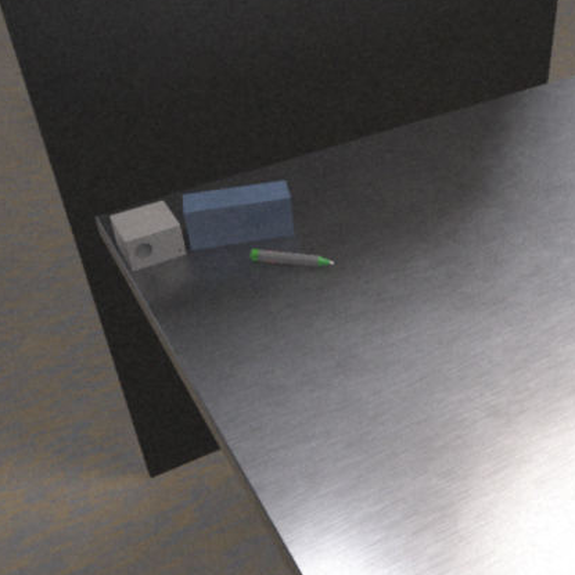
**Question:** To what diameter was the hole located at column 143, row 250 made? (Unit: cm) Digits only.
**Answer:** 2.1

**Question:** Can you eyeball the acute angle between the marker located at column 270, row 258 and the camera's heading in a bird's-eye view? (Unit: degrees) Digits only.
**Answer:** 69

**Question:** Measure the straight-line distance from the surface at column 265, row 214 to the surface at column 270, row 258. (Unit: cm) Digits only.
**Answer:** 6.1

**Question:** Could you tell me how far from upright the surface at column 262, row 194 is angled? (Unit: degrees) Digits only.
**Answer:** 89

